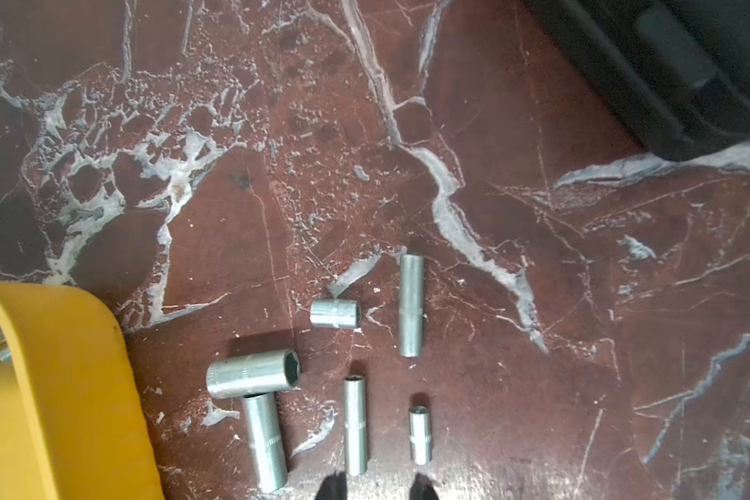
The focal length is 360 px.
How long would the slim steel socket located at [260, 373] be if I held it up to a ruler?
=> Around 5.0 cm, longest side.
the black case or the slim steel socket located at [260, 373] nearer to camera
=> The black case is closer to the camera.
